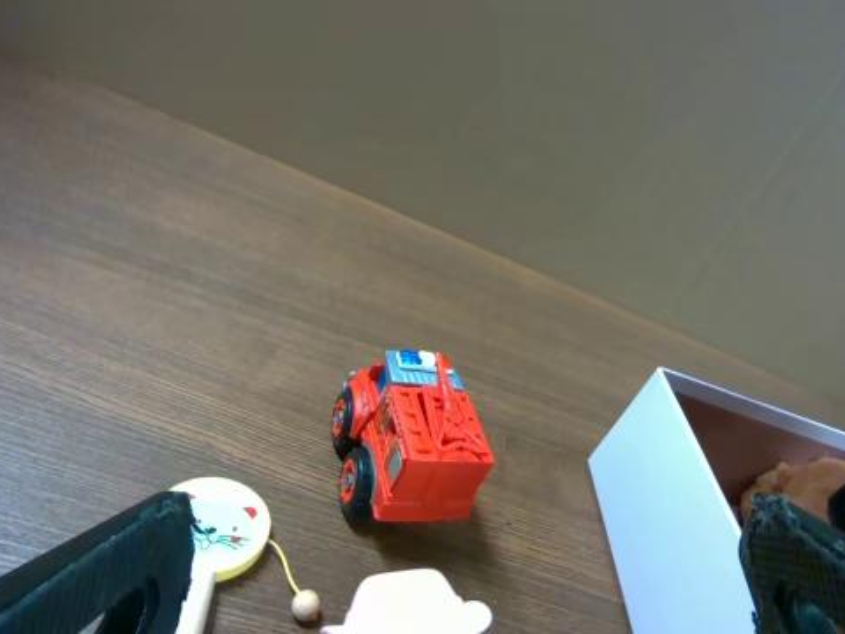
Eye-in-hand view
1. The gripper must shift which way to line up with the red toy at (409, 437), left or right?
left
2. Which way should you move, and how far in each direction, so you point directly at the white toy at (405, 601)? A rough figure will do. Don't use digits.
left by three centimetres, down by twelve centimetres
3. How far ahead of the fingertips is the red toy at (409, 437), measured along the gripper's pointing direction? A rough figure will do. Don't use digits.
fourteen centimetres
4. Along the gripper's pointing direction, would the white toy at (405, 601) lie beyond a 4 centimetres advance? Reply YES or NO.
YES
